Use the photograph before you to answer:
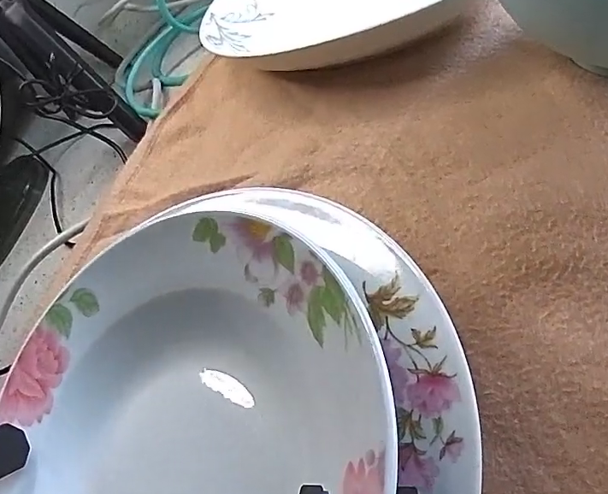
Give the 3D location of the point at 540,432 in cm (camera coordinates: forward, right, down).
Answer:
(13.3, 6.7, 5.1)

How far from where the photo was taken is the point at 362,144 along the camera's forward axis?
0.718 ft

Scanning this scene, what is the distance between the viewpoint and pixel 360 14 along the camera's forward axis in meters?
0.280

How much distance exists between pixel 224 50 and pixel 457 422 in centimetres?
22.6

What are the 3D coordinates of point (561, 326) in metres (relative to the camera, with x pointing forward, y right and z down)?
(0.145, 0.077, 0.021)

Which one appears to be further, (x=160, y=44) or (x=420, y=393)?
(x=160, y=44)

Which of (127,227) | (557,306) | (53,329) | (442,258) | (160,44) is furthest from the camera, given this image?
(160,44)

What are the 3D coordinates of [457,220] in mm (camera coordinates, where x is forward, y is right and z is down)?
(180, 53, -10)

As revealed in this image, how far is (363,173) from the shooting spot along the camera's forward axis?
210 mm

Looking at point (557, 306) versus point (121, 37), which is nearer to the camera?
point (557, 306)

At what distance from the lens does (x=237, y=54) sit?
0.246 meters

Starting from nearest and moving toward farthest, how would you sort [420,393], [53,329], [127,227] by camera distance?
1. [420,393]
2. [53,329]
3. [127,227]

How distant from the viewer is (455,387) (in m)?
0.124

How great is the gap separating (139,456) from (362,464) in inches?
3.78

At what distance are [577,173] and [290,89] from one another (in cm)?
15.0

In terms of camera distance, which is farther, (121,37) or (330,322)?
(121,37)

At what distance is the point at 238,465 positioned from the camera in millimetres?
158

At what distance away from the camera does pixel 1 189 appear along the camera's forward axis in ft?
1.500

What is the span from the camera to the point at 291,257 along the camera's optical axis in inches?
6.20

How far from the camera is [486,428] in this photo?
0.141 m

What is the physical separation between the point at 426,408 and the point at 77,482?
0.466 ft

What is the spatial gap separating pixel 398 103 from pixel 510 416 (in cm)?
14.1

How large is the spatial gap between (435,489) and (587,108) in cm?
15.3
